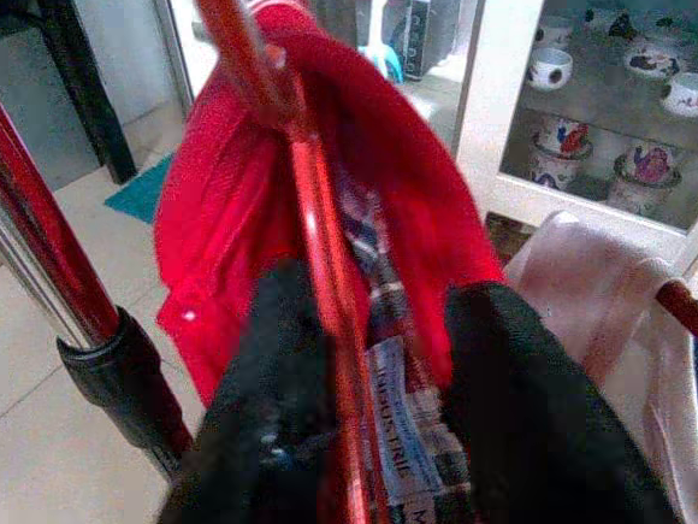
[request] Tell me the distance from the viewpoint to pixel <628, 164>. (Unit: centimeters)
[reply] Around 69.1 cm.
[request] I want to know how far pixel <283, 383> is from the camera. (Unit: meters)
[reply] 0.064 m from the camera.
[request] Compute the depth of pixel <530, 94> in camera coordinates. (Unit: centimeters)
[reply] Pixel <530, 94> sits about 58.0 cm away.
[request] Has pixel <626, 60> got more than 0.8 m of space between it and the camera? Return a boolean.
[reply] false
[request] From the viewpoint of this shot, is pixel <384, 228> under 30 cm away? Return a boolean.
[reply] true
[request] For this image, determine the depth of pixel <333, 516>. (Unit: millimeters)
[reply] I'd say 68 mm.
